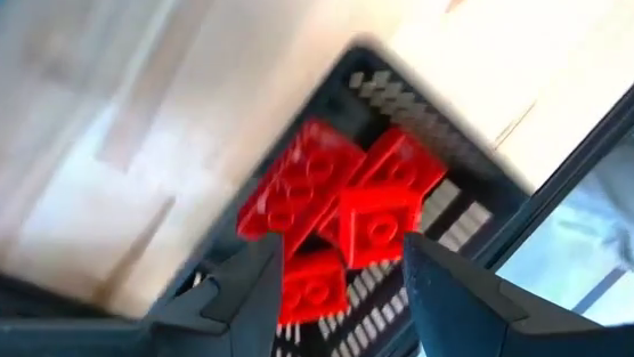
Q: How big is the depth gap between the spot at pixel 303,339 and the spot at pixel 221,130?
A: 3.5cm
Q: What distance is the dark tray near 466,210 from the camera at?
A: 17.1cm
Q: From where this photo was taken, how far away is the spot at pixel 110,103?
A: 16.6cm
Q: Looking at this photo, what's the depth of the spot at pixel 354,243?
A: 15.3cm
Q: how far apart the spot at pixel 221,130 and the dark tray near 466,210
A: 12.2cm
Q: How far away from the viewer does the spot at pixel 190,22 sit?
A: 15.9cm
